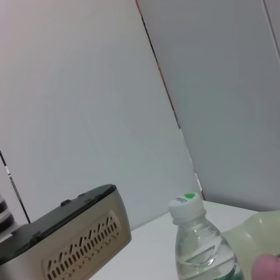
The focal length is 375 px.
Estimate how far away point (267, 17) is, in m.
0.549
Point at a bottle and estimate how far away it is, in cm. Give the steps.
Location: (204, 254)
Endpoints: (175, 256), (229, 242)
Span in pixels = √((229 − 175)² + (256 − 242)²) = 56 px
Actual span ≈ 5.3 cm
Distance = focal length × actual span / span in pixels = 375 × 5.3 / 56 = 35.5 cm
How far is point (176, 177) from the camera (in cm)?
93.9
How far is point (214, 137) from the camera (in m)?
0.808
